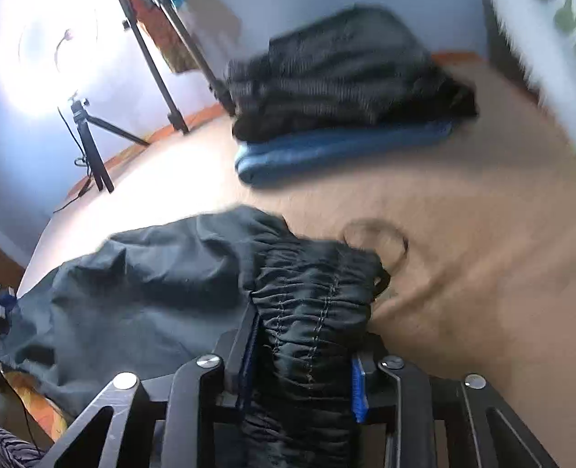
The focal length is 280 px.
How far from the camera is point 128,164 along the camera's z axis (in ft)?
1.63

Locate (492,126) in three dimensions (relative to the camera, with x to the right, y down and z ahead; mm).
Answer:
(209, -110, 220)

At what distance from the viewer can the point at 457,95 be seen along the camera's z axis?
0.18 meters

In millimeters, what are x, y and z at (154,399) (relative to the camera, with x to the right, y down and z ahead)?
(-38, 47, 64)

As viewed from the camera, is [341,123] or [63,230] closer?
[341,123]

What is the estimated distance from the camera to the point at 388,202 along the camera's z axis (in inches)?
8.60

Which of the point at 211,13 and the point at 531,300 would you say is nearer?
the point at 531,300

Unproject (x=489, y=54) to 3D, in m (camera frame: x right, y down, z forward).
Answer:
(0.338, -0.304, 0.316)

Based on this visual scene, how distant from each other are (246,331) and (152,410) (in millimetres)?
42

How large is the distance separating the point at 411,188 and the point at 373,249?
0.06 meters

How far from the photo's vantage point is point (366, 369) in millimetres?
75

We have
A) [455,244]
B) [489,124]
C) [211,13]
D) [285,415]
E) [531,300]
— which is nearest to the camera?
[285,415]

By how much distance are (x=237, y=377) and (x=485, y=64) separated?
0.47m

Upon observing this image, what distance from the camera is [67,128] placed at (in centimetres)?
51.8

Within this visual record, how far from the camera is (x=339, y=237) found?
0.22 metres

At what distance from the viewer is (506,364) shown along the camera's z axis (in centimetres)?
11.9

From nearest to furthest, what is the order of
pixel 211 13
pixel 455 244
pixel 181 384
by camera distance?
pixel 181 384 < pixel 455 244 < pixel 211 13

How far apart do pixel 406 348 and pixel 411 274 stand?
0.05 metres

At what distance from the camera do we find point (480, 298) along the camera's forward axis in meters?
0.15

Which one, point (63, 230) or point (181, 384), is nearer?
point (181, 384)

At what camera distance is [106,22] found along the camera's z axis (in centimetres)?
31.8

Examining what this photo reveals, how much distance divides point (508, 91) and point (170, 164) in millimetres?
489

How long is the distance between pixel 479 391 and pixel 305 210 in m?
0.20
